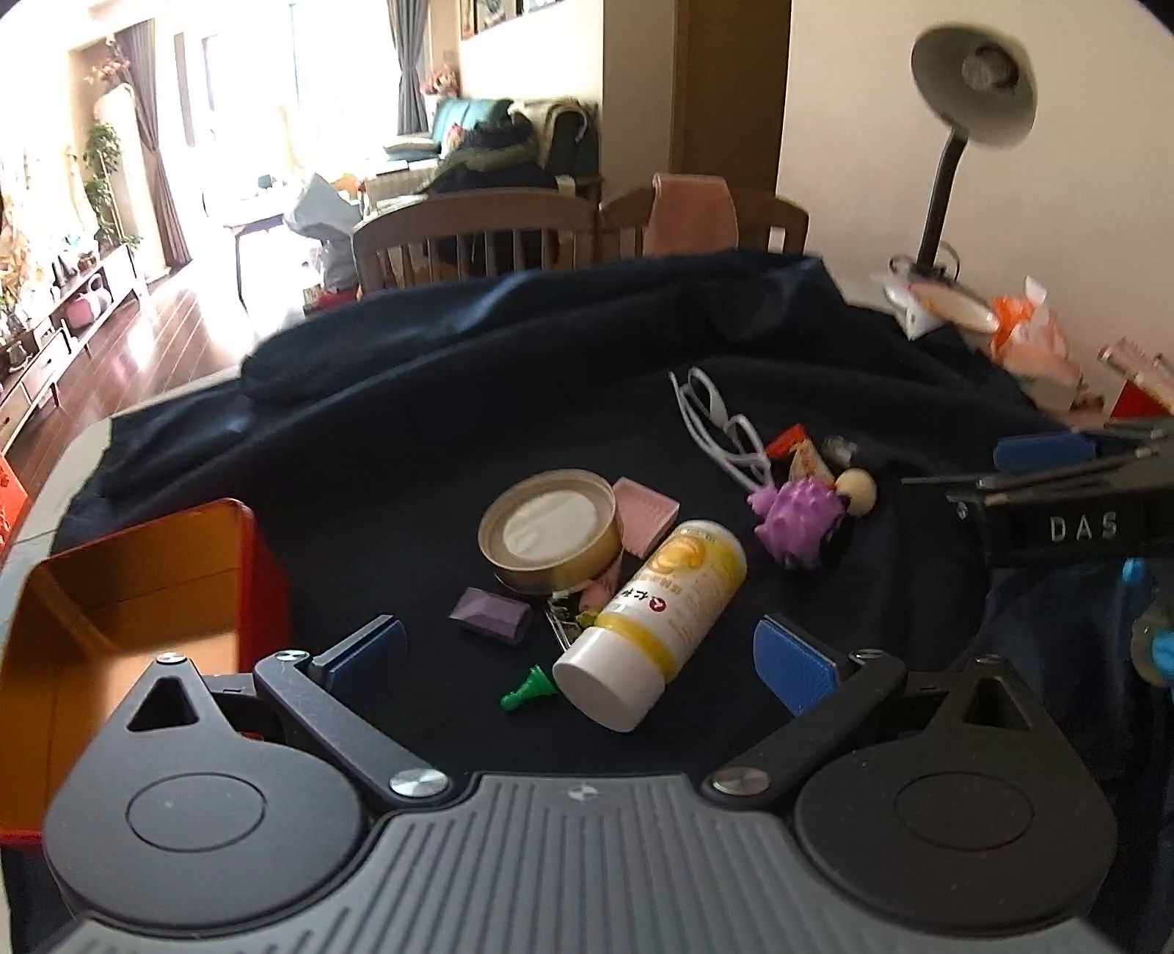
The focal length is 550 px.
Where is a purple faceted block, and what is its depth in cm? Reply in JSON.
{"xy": [486, 614], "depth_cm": 26.7}
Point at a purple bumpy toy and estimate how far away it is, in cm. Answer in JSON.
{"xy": [800, 511], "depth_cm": 28.2}
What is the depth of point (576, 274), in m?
0.454
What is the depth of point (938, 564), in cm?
29.4
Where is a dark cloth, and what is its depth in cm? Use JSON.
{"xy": [368, 432], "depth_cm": 34.8}
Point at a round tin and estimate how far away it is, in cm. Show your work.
Pixel: (548, 534)
Edge pixels: (478, 544), (619, 520)
Size in pixels = sqrt((619 - 478)^2 + (544 - 520)^2) = 143 px
Physical size ≈ 7.7 cm
Depth = focal length * physical size / size in pixels = 550 * 7.7 / 143 = 29.6 cm
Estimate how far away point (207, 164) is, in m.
3.040
